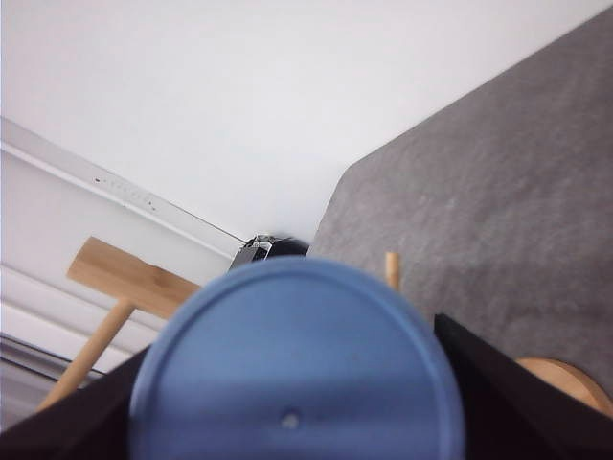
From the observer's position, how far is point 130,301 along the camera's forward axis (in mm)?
231

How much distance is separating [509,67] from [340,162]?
18.20 inches

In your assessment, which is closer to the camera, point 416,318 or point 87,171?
point 416,318

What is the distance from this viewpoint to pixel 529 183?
0.47 m

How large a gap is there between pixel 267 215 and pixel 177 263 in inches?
27.15

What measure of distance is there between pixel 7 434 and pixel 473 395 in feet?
0.30

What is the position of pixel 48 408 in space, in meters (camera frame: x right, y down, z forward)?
(-0.048, 0.033, 0.079)

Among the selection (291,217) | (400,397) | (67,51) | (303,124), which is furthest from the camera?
(291,217)

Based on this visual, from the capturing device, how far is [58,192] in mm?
1767

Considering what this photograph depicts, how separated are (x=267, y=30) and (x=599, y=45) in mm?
518

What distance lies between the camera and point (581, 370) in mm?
322

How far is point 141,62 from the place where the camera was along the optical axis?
101.4cm

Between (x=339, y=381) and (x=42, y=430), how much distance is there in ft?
0.16

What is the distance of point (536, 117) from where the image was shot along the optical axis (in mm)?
517

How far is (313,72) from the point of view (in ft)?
2.67

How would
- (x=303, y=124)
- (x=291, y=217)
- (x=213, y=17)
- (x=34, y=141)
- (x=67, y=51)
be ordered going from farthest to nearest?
(x=34, y=141) → (x=291, y=217) → (x=67, y=51) → (x=303, y=124) → (x=213, y=17)

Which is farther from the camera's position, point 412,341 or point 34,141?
point 34,141

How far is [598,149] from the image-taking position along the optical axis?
0.41 meters

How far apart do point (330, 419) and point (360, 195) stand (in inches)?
33.25

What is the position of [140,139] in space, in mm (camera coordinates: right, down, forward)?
(-540, -277, 1347)

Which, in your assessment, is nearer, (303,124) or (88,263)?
(88,263)

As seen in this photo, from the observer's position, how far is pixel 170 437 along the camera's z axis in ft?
0.26

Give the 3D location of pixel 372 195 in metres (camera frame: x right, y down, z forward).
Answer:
(0.114, -0.067, 0.858)
